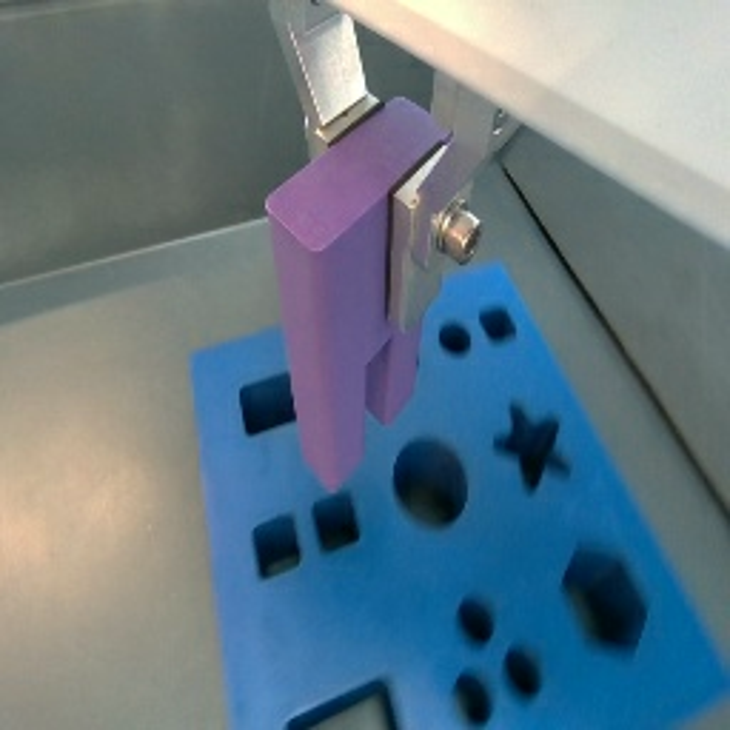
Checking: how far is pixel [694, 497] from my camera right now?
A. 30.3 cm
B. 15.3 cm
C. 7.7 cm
A
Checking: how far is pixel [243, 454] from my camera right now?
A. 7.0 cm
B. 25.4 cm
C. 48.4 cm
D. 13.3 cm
B
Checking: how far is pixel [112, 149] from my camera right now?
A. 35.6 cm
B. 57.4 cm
A
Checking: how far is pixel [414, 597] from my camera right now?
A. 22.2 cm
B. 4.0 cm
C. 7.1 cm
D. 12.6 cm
A
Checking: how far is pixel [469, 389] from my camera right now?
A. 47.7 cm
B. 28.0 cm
B
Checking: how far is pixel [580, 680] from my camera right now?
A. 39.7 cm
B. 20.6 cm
B
